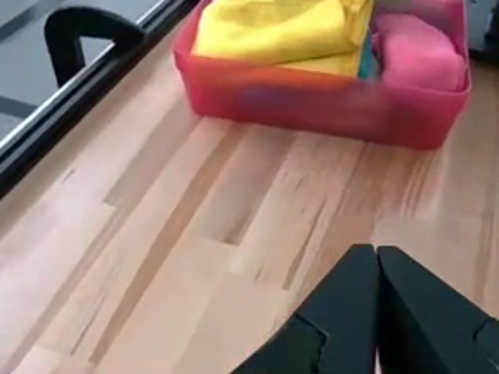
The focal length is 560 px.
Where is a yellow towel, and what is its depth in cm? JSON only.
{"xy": [291, 25], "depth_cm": 45.8}
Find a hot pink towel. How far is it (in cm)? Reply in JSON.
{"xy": [423, 64], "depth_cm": 46.5}
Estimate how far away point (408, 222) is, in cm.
43.5
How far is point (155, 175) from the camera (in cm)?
44.9
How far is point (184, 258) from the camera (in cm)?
39.4
